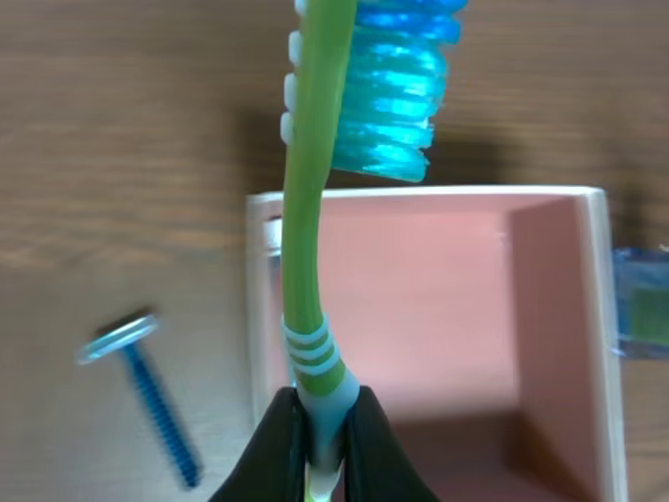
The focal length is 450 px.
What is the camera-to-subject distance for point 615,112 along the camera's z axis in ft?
1.225

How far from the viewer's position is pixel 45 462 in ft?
0.908

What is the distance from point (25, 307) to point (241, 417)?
157 millimetres

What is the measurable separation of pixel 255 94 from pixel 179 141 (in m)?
0.063

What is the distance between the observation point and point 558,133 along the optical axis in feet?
1.188

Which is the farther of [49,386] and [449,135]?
[449,135]

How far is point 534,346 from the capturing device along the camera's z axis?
12.54 inches

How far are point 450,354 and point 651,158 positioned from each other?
23.5 centimetres

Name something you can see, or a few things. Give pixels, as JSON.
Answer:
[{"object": "green toothbrush", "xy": [310, 209]}]

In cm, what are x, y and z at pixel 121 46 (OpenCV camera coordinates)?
(-14.5, -13.9, 30.0)

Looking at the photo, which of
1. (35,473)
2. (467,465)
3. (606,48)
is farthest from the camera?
(606,48)

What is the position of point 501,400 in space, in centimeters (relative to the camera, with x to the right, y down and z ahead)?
(12.3, 11.1, 33.8)

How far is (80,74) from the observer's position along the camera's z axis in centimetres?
29.3

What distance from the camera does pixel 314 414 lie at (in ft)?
0.267

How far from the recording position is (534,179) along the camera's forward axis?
356mm

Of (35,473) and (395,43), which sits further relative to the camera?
(35,473)

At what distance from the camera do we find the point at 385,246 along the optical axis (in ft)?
1.069

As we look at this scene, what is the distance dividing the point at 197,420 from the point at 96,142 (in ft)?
0.644
